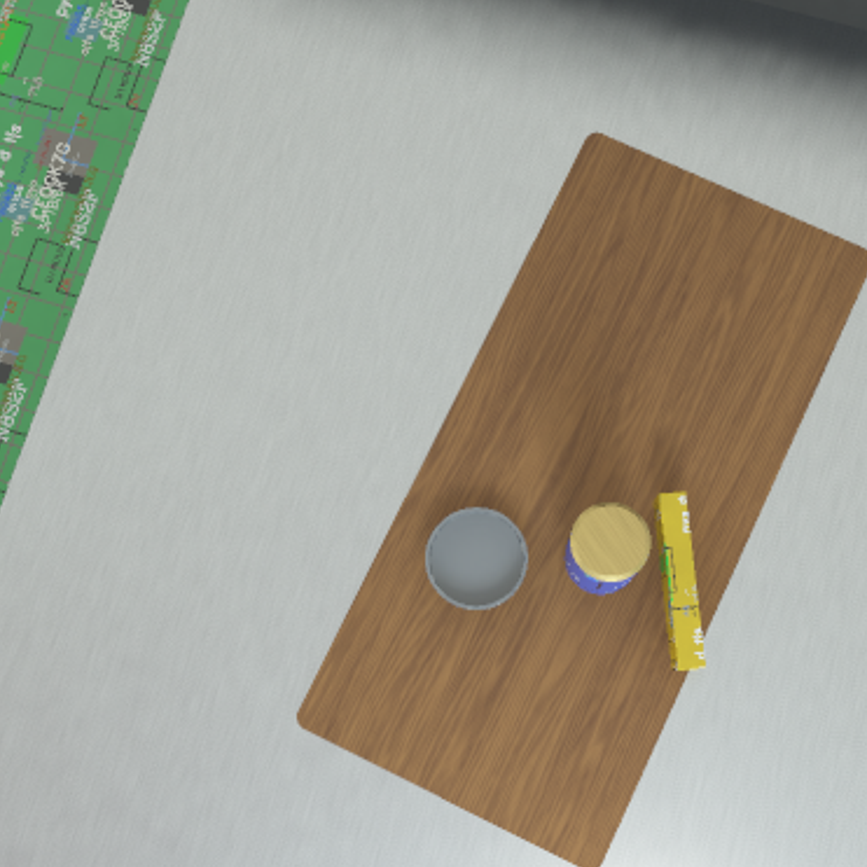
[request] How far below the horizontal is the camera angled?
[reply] 76 deg
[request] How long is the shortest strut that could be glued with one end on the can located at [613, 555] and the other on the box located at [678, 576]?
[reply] 2cm
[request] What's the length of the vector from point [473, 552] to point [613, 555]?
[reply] 17cm
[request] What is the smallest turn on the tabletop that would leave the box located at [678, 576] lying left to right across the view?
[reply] 86 deg
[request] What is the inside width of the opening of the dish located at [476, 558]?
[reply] 9cm
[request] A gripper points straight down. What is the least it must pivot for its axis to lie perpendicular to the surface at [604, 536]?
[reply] 0 deg
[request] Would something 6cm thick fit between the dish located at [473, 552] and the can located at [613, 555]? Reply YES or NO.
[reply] NO
